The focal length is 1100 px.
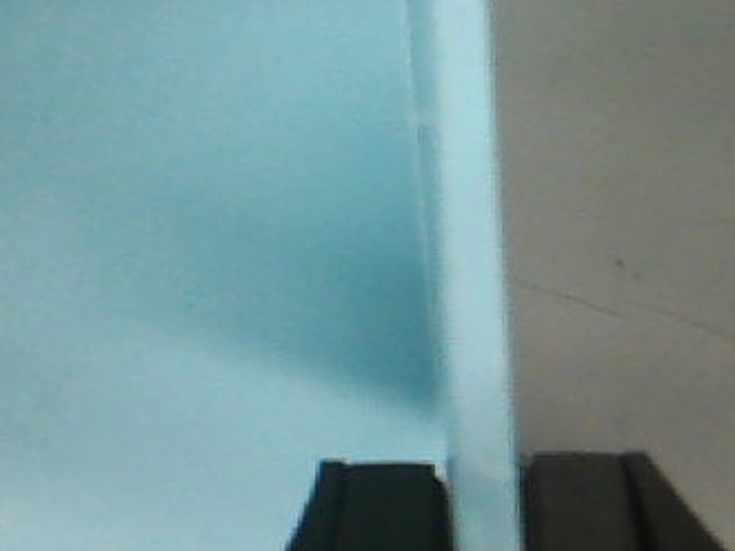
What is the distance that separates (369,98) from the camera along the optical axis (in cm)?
18.7

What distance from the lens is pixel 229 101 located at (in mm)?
188

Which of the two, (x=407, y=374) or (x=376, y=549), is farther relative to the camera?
(x=407, y=374)

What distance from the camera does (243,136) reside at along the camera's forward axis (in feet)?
0.618

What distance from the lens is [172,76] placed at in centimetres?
18.8

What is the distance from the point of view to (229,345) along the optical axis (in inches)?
7.50

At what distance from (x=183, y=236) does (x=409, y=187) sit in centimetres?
3.9

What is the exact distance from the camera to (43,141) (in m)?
0.189

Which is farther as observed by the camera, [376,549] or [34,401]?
[34,401]

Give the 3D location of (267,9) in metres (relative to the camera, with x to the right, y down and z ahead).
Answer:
(-0.017, -0.045, 0.187)

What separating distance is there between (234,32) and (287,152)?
0.072 ft

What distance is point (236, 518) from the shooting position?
0.633ft

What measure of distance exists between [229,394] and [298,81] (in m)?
0.055

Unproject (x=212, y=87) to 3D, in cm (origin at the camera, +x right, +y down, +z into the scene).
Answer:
(-2.6, -3.2, 18.8)

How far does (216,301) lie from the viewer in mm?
189

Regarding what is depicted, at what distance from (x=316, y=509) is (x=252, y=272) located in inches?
3.37

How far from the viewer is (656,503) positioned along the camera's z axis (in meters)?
0.102

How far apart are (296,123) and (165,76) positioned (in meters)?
0.023

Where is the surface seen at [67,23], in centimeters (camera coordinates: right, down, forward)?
(-4.9, -4.2, 18.7)

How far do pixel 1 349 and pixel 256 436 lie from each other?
4.4 centimetres

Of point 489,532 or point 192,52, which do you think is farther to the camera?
point 192,52
